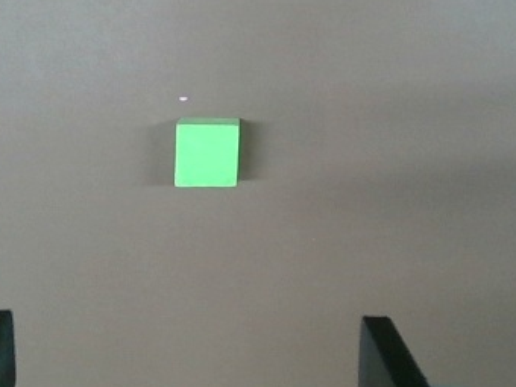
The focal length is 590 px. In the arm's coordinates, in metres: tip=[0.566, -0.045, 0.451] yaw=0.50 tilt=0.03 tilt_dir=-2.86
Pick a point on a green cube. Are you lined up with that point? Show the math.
Green cube: at (208, 143)
Spot straight below the gripper: (227, 154)
Gap right in the picture ≈ -0.018 m
Gap up in the picture ≈ 0.011 m
Picture right, in the arm's axes = (cos(yaw), sin(yaw)) = (cos(0.50), sin(0.50)) = (0.878, 0.479)
Picture up, in the arm's axes = (-sin(yaw), cos(yaw)) = (-0.479, 0.878)
Move = gap right × picture right + gap up × picture up = -0.018 × (0.878, 0.479) + 0.011 × (-0.479, 0.878) = (-0.021, 0.001) m
Target = tip + move = (0.566, -0.045) + (-0.021, 0.001) = (0.545, -0.044) m
Length of the move = √((-0.021)² + 0.001²) = 0.021 m
Lined up (within 0.02 m)? 0.021 ≥ 0.02, so no
